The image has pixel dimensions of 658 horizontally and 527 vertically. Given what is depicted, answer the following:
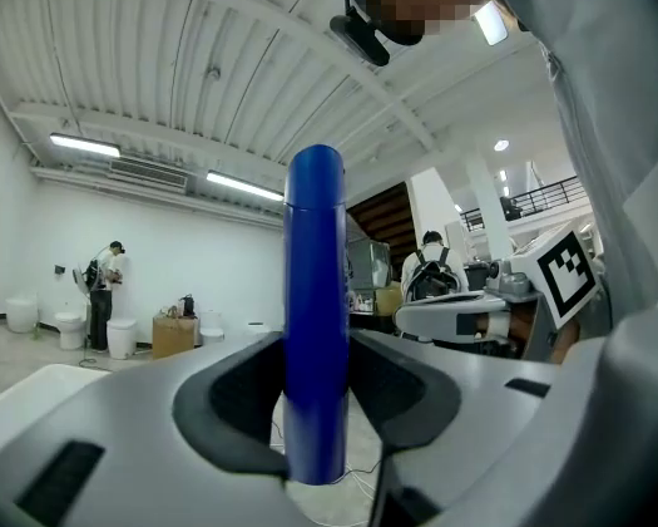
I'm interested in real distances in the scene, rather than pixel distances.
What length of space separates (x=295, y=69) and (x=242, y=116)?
0.77 metres

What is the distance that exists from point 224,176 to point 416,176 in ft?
8.77

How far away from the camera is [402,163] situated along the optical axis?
2183mm

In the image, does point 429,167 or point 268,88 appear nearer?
point 268,88

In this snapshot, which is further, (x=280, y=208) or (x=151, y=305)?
(x=280, y=208)

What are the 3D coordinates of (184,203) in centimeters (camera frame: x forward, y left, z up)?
(245.2, 231.6, 91.7)

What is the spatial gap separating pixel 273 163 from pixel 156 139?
1513 mm

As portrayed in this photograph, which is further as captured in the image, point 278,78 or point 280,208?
point 280,208

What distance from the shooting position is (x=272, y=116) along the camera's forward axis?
1572 millimetres

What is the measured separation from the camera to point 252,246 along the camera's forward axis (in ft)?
11.60

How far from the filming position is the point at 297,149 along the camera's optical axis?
2123mm

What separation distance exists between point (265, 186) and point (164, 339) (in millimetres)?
2723

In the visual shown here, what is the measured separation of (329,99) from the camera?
1.43 m

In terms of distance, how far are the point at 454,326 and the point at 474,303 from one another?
2.7cm

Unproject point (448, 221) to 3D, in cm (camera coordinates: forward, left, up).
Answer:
(317.4, -221.9, 73.0)

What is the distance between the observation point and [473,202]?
5.32m

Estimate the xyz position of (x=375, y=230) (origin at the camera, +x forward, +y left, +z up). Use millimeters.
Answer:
(3694, -930, 652)

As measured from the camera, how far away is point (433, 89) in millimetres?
1251

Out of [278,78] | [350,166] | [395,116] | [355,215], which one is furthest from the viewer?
[355,215]

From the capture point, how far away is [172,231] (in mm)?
2578

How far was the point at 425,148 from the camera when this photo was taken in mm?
1930

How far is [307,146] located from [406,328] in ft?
7.98

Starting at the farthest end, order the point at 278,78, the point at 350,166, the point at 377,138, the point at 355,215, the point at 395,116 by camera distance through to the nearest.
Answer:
the point at 355,215
the point at 350,166
the point at 377,138
the point at 395,116
the point at 278,78
